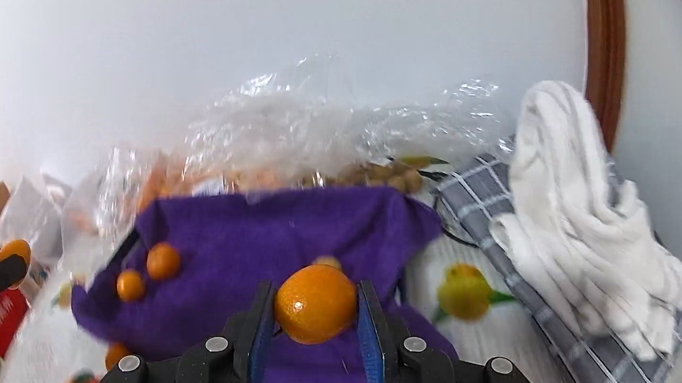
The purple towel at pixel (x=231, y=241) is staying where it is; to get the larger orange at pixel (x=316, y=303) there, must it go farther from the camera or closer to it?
farther
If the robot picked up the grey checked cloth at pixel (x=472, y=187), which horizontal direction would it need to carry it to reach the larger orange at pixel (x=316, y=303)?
left
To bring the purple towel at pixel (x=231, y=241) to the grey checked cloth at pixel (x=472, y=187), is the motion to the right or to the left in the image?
right
